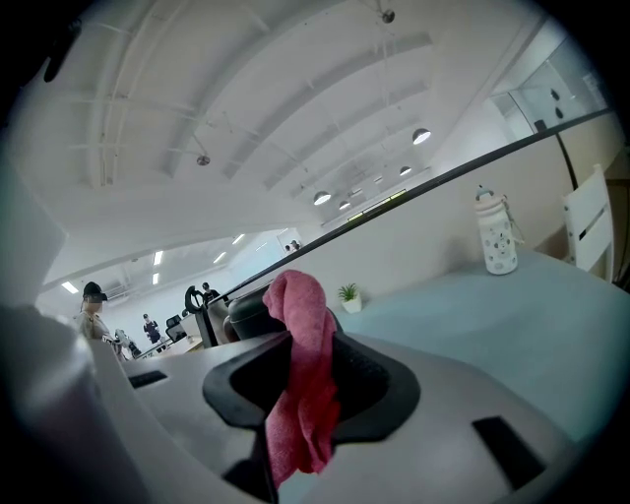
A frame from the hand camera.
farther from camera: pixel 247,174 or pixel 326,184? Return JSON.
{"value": "pixel 326,184"}
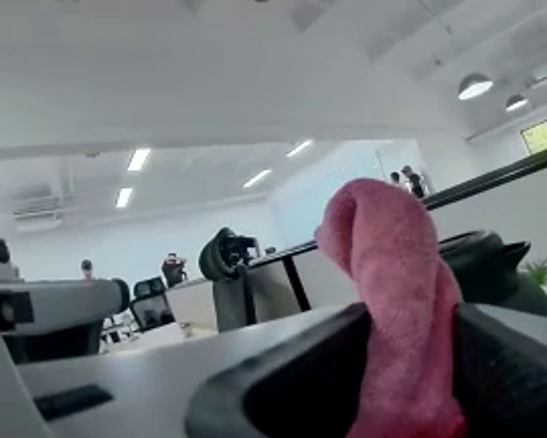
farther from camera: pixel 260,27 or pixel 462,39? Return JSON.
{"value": "pixel 462,39"}
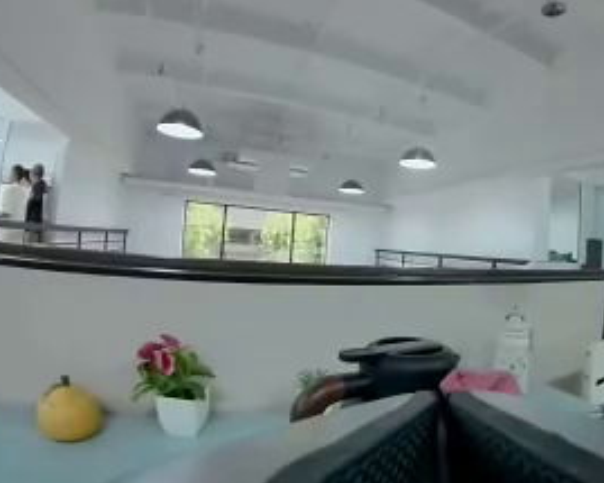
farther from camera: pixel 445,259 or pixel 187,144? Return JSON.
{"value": "pixel 187,144"}
